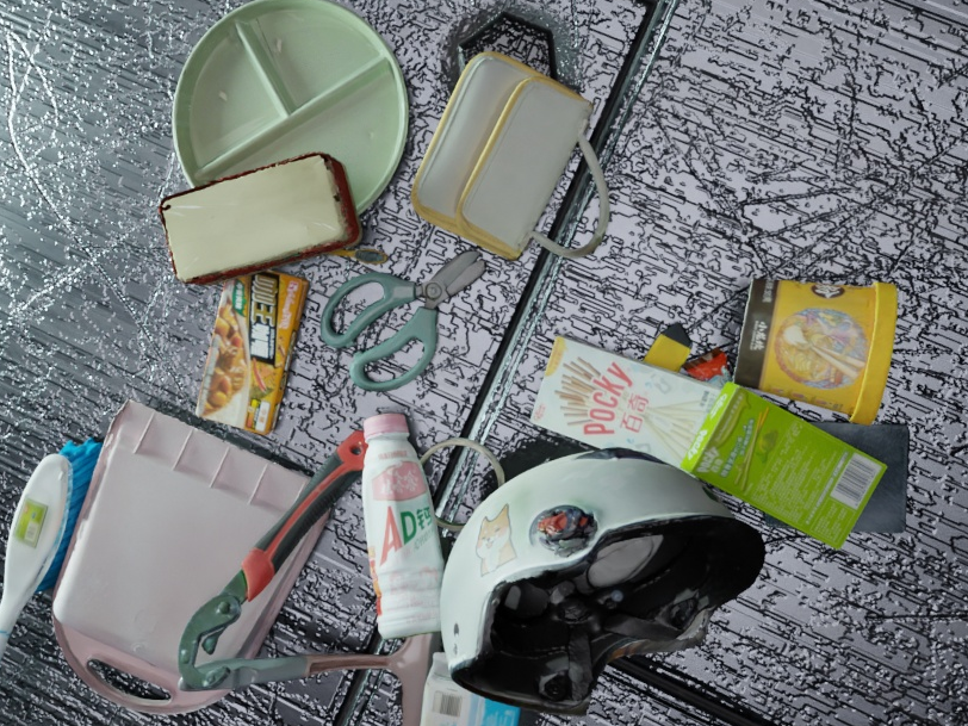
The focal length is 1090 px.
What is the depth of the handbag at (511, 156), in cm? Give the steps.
Edges: (433, 133), (610, 211)
Physical span ≈ 17.3 cm
Span in pixels = √((610 − 433)² + (211 − 133)²) = 193 px
Depth = focal length × physical span / span in pixels = 1090 × 17.3 / 193 = 97.7 cm
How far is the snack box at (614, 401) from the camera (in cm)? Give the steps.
Edges: (542, 379), (699, 429)
Physical span ≈ 14.6 cm
Span in pixels = √((699 − 542)² + (429 − 379)²) = 165 px
Depth = focal length × physical span / span in pixels = 1090 × 14.6 / 165 = 96.4 cm
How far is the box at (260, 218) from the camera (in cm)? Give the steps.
Edges: (167, 244), (350, 195)
Physical span ≈ 17.1 cm
Span in pixels = √((350 − 167)² + (244 − 195)²) = 189 px
Depth = focal length × physical span / span in pixels = 1090 × 17.1 / 189 = 98.6 cm
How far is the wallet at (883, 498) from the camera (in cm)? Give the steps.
Edges: (860, 424), (860, 533)
Physical span ≈ 9.6 cm
Span in pixels = 533 − 424 = 109 px
Depth = focal length × physical span / span in pixels = 1090 × 9.6 / 109 = 96.0 cm
